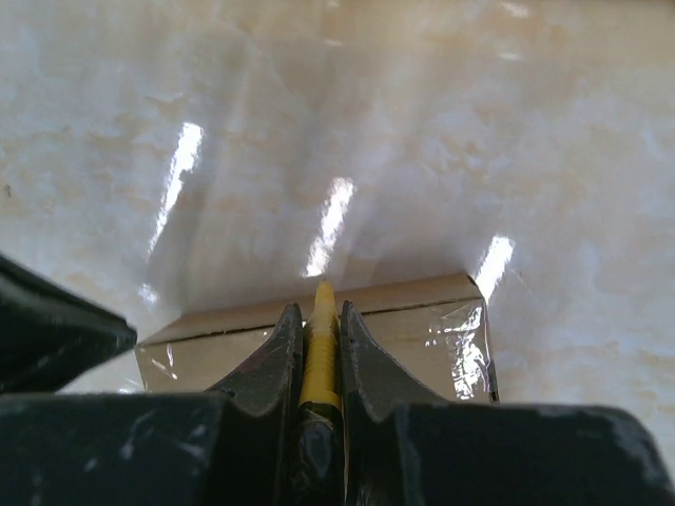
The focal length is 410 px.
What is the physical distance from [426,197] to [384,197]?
0.078 ft

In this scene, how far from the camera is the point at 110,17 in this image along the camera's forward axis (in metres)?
0.24

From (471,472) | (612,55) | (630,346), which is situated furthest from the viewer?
(630,346)

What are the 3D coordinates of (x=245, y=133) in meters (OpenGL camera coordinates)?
(-0.054, 0.072, -0.240)

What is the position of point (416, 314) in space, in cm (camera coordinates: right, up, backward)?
(4.2, -3.1, -22.3)

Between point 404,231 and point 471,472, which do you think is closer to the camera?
point 471,472

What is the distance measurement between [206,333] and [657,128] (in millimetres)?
270

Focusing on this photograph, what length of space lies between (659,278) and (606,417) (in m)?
0.24

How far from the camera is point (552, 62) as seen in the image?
0.21 metres

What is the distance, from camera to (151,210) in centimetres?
25.5

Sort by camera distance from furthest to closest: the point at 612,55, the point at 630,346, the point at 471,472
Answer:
the point at 630,346 → the point at 612,55 → the point at 471,472

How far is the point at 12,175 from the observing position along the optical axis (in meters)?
0.26

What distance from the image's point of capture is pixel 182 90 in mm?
240

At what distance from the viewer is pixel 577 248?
228mm

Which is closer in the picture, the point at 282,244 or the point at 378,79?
the point at 378,79

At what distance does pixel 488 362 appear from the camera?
0.24 metres

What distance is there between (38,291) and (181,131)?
0.12m

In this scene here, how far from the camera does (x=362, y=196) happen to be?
238 millimetres

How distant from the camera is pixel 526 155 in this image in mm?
223

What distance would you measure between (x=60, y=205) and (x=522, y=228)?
0.28m

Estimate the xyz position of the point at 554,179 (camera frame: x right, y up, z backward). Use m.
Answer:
(0.118, 0.042, -0.223)

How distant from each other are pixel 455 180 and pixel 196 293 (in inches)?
6.74

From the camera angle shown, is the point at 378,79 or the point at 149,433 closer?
the point at 149,433
